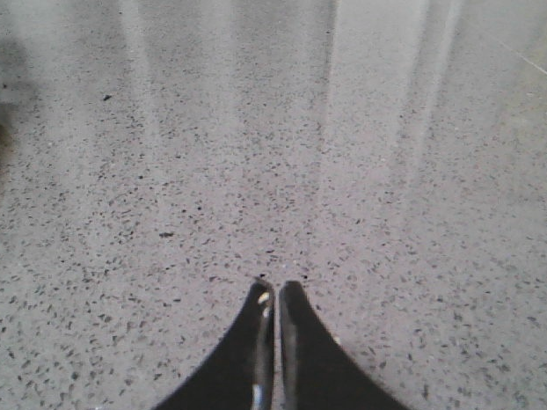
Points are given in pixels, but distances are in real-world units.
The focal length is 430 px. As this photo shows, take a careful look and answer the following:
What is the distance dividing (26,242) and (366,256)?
146 mm

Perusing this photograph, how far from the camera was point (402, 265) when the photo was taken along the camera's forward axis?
18.3cm

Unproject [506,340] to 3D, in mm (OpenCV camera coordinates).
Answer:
(83, 48, 155)

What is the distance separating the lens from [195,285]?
0.171 metres

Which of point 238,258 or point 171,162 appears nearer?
point 238,258

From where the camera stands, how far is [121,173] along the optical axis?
0.751 ft

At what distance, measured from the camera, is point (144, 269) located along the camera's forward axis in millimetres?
177

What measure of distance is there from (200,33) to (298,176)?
0.256 m

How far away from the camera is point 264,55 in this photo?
14.81 inches

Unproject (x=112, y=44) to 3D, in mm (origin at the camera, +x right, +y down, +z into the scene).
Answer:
(-145, -144, 387)

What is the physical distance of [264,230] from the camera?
0.649 feet

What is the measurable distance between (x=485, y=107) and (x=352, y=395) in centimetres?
29.4

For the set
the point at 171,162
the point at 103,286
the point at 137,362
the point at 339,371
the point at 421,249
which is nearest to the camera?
the point at 339,371

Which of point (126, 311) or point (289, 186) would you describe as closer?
point (126, 311)

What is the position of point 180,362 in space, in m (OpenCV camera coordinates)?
(-0.031, 0.052, 0.146)

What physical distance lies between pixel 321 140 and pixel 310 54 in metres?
0.151

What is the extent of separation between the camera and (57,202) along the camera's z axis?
0.685 feet

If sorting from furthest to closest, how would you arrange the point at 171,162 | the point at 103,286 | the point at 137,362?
the point at 171,162, the point at 103,286, the point at 137,362

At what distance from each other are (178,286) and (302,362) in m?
0.103

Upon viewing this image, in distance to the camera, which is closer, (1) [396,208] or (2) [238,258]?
(2) [238,258]

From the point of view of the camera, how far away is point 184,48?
38.4 centimetres

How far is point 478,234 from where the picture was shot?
200mm

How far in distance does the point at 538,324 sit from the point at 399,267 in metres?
0.053
